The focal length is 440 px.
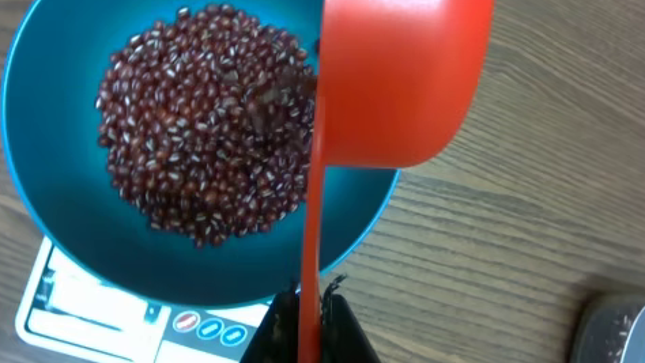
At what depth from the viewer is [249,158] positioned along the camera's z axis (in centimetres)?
23.2

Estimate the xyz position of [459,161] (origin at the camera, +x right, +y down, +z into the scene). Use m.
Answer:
(0.096, -0.015, 0.310)

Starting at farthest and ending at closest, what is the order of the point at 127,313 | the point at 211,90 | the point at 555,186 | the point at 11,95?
the point at 555,186 → the point at 127,313 → the point at 211,90 → the point at 11,95

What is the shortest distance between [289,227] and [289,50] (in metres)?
0.096

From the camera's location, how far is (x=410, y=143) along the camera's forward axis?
0.331 ft

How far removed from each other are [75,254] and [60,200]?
28 mm

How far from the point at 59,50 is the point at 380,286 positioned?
8.98 inches

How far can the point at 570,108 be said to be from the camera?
1.067 feet

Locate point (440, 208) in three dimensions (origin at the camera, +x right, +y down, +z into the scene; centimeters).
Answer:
(8.1, 1.8, 30.7)

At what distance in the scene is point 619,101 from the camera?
0.333 metres

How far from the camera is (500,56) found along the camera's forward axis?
0.316 metres

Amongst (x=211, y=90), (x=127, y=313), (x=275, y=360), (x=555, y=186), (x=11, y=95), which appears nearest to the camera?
(x=275, y=360)

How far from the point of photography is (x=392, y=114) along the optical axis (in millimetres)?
96

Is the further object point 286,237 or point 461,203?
point 461,203

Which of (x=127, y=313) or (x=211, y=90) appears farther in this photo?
(x=127, y=313)

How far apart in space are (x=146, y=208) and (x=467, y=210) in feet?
0.686

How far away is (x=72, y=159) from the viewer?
0.205 meters

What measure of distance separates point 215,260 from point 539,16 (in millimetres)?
288

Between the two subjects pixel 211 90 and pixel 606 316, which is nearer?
pixel 211 90

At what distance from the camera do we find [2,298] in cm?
26.0

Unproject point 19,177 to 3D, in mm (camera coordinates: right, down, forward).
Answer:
(-117, -2, 170)

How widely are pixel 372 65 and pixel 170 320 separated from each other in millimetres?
221

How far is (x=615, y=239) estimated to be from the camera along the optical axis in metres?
0.330
